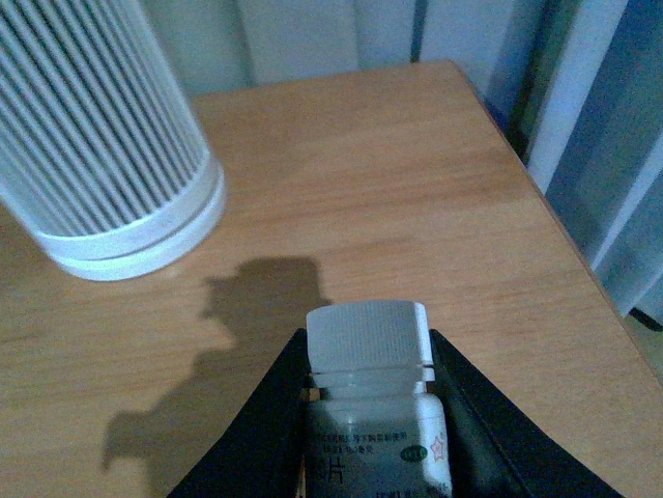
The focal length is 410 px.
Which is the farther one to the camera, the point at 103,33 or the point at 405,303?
the point at 103,33

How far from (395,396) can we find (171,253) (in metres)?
0.181

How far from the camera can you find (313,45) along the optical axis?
0.321m

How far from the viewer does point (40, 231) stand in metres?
0.204

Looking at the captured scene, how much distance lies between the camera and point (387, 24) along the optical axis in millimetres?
321

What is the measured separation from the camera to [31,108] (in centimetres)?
16.2

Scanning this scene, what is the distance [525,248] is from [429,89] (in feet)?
0.519

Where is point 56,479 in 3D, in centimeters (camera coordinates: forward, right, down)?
(16.5, -11.1, 9.1)

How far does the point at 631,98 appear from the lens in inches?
13.63

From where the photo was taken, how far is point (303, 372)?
84mm

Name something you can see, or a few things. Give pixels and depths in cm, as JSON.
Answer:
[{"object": "medicine bottle", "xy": [373, 414], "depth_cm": 7.4}]

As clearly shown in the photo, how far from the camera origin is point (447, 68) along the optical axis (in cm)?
32.7

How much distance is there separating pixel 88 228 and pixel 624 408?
0.839 feet

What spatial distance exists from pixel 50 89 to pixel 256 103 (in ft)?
0.578

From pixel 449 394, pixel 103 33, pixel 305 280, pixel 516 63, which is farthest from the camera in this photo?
pixel 516 63

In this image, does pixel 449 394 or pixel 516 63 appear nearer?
pixel 449 394

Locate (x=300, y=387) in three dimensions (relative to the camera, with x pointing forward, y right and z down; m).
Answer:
(0.081, -0.006, 0.026)

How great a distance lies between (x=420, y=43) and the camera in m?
0.334
